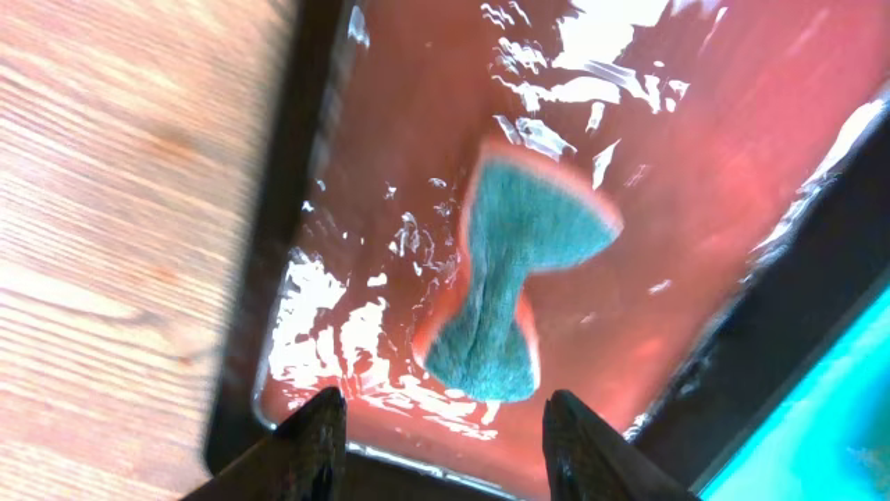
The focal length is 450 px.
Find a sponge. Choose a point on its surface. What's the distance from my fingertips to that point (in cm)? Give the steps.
Where the fingertips would meet: pixel (442, 411), depth ≈ 9.5 cm
Sponge: pixel (538, 223), depth ≈ 14.4 cm
Ahead = object depth - fingertip depth = 14.4 - 9.5 = 4.9 cm
Right of the fingertips ≈ 3.0 cm
Down from the fingertips ≈ -4.3 cm
Straight-line distance = sqrt(ahead^2 + right^2 + down^2) = sqrt(4.9^2 + 3.0^2 + (-4.3)^2) = 7.2 cm
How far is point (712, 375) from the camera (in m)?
0.183
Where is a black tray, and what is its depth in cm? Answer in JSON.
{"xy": [821, 284], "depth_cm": 15.4}
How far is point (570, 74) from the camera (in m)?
0.148
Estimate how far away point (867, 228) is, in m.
0.146
